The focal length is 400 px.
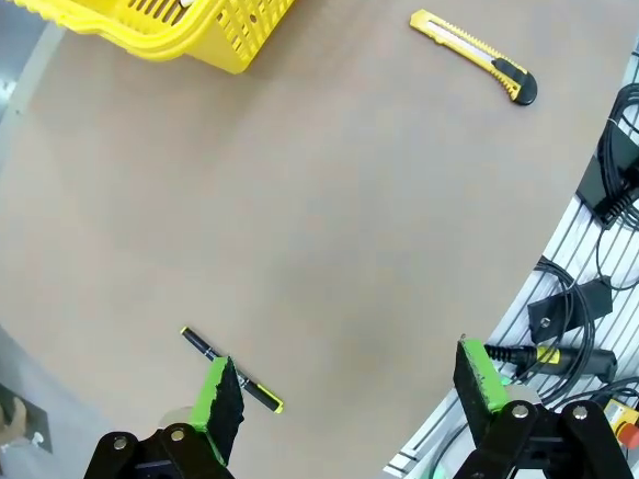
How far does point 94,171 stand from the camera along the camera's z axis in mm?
380

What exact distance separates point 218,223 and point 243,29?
0.185 m

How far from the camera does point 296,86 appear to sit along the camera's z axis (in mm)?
357

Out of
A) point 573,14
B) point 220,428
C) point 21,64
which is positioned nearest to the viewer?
point 220,428

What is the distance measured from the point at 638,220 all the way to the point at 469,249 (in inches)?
14.15

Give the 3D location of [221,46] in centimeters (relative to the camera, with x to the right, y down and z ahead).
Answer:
(-7.1, -14.0, 26.1)

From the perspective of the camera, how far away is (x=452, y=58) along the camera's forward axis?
13.57 inches

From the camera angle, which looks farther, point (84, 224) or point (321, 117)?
point (84, 224)

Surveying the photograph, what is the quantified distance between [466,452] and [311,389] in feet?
0.907

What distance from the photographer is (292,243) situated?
1.232 ft

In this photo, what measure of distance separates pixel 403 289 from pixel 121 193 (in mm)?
305

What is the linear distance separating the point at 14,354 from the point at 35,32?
57.13 inches

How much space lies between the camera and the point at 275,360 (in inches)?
15.39

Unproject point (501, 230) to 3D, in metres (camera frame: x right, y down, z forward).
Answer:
(0.178, -0.008, 0.361)

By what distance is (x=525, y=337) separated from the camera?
0.512 metres

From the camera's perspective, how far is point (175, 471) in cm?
8.9

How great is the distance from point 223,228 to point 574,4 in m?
0.462

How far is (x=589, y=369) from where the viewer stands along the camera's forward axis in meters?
0.480

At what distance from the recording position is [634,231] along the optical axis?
485 millimetres

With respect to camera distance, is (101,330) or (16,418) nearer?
(101,330)

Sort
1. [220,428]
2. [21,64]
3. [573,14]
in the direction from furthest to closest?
[21,64] → [573,14] → [220,428]

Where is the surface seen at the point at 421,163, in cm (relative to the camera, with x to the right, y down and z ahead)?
(9.5, -7.1, 35.9)

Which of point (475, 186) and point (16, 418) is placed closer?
point (475, 186)
